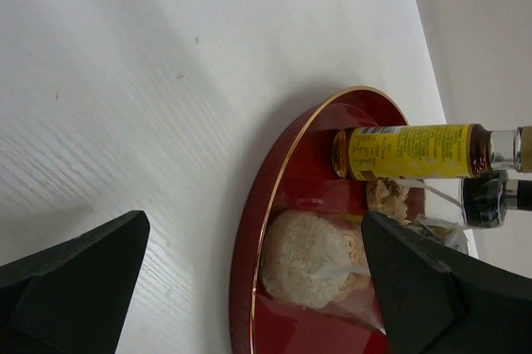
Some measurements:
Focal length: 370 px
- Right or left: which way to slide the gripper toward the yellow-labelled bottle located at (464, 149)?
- right
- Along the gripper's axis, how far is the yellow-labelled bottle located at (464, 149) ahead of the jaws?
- 3.2 inches
